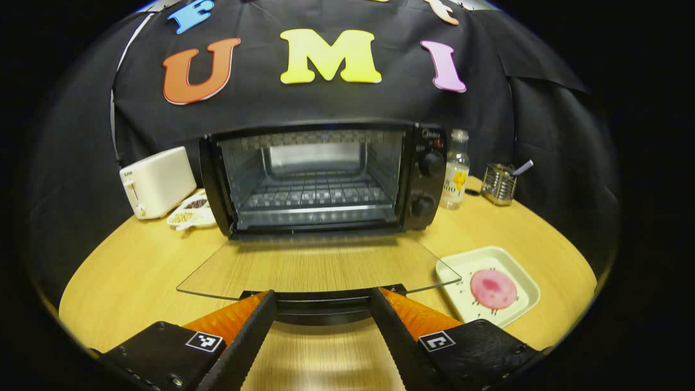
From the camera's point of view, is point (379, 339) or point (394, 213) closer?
point (379, 339)

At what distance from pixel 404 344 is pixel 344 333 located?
0.107m

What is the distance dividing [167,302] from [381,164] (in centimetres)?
39.8

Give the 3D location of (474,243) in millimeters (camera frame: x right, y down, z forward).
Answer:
(208, 82, 274)

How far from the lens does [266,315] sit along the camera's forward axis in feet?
0.338

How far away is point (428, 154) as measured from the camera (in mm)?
240

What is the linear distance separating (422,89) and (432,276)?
655 millimetres

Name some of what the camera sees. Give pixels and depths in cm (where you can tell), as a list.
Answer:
- black electric oven (315, 178): 44.3 cm
- cream plate (493, 289)
- wire holder (498, 184)
- white toaster (156, 182): 29.9 cm
- glass bottle (455, 169)

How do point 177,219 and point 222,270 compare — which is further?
point 177,219

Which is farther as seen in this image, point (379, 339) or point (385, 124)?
point (385, 124)

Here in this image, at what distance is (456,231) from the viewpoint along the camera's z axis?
30.6cm

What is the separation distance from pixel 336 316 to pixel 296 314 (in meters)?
0.031

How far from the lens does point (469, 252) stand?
0.804 ft

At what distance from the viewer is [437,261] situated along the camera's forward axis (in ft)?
0.771

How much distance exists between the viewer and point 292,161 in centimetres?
47.5

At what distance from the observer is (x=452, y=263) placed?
0.236 metres

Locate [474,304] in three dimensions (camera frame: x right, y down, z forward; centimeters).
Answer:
(15.1, 13.5, 16.8)

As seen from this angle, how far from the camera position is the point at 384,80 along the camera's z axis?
55.4 centimetres
